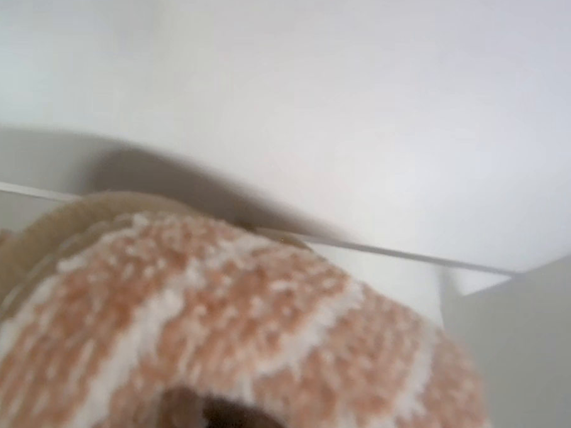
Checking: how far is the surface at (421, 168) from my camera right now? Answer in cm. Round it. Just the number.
9

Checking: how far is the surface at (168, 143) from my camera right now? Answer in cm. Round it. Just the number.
8

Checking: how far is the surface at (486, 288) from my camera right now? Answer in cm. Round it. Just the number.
14

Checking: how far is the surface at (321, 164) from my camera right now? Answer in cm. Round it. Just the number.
8

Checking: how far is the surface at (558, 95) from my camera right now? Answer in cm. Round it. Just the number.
7

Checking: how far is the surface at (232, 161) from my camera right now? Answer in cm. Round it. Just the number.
8

